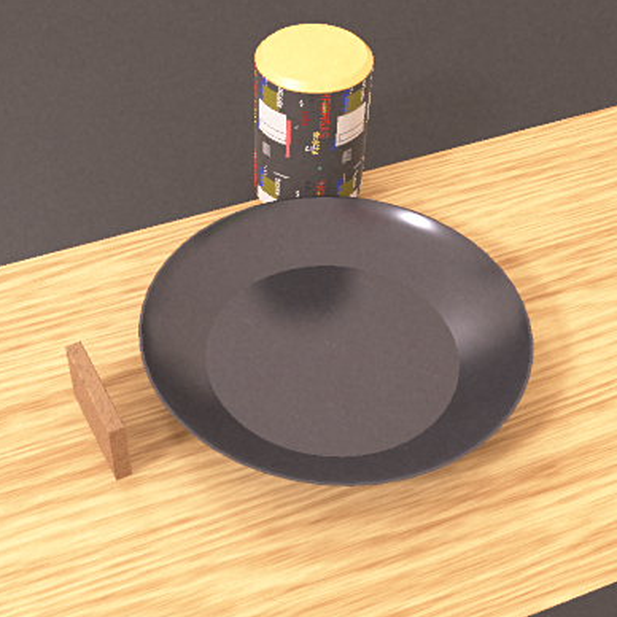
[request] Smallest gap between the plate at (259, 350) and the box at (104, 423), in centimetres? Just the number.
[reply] 2.6
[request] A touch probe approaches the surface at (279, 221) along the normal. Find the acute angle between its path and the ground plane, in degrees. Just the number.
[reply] 51
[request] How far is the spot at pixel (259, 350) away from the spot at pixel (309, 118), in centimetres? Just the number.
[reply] 14.7
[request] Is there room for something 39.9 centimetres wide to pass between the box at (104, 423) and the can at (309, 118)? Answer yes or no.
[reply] No
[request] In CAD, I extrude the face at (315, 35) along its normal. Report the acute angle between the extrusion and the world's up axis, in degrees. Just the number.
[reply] 0
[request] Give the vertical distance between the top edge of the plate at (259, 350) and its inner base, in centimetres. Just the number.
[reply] 2.7
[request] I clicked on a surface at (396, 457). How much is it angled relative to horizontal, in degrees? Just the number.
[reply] 32
